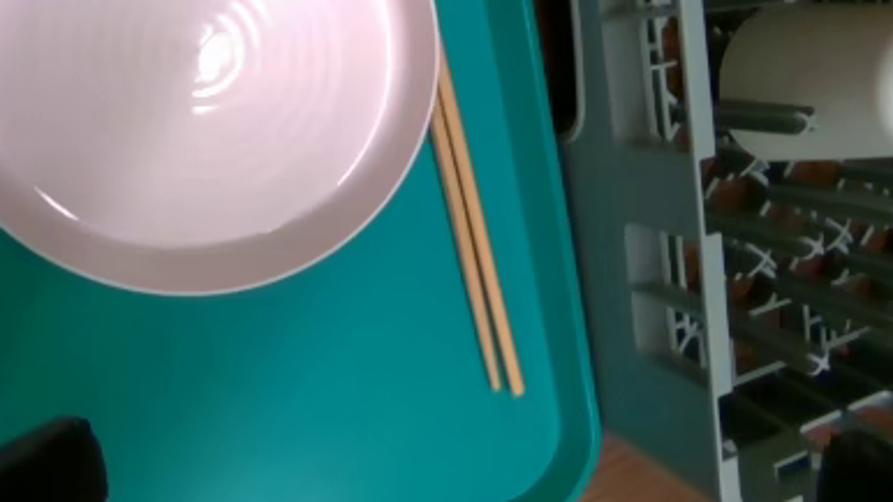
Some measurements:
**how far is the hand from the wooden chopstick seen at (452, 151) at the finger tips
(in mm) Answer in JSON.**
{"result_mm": 247}

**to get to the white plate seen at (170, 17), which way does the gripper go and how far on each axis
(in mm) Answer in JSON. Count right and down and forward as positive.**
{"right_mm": -112, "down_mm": -6, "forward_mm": 216}

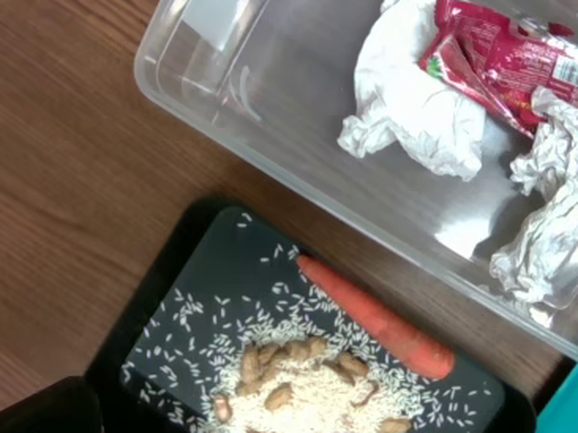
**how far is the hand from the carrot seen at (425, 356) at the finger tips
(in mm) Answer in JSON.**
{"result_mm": 261}

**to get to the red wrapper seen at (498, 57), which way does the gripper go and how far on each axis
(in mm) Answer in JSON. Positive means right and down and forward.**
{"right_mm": 93, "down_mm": -27, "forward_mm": 251}

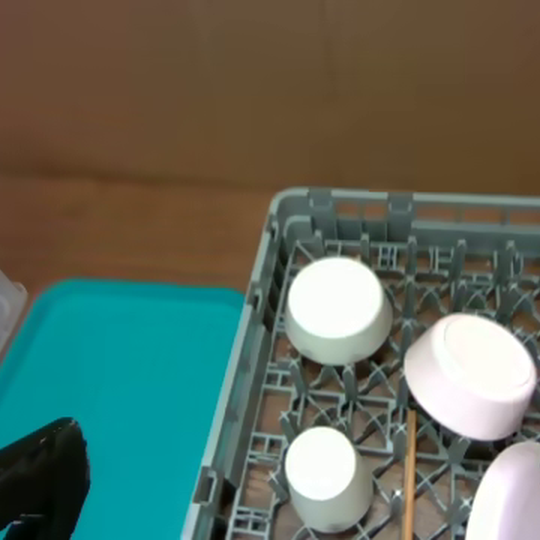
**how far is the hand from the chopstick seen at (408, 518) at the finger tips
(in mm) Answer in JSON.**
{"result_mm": 405}

